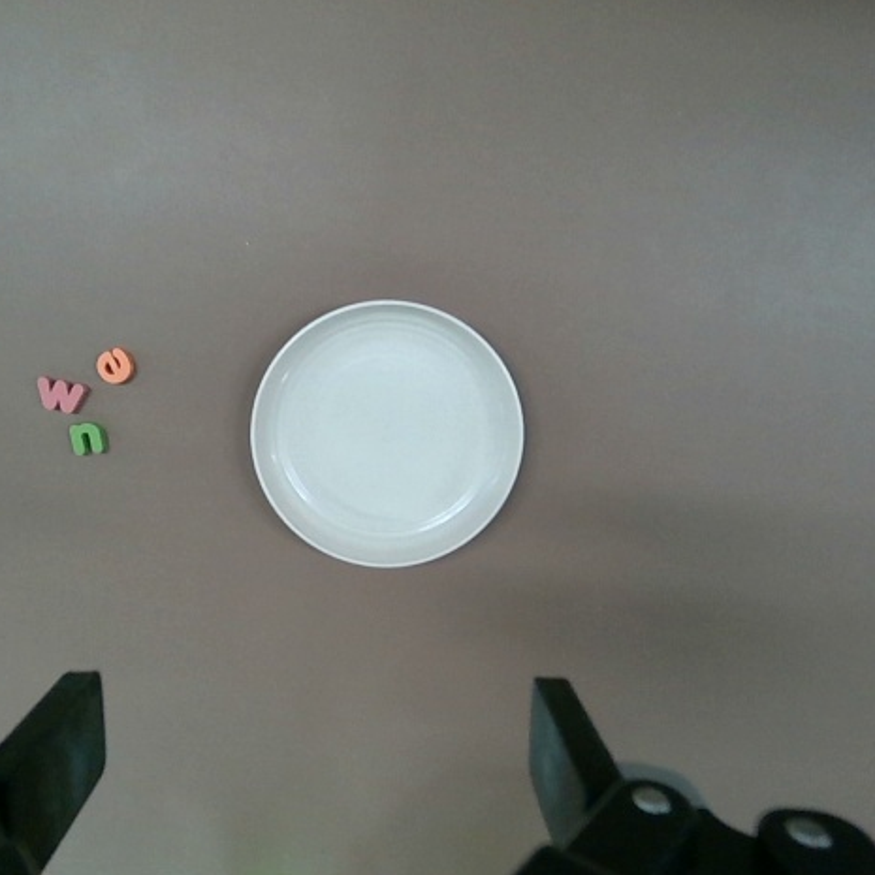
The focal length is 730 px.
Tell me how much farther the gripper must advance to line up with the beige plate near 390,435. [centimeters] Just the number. 38.8
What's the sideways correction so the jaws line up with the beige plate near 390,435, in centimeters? right by 2.9
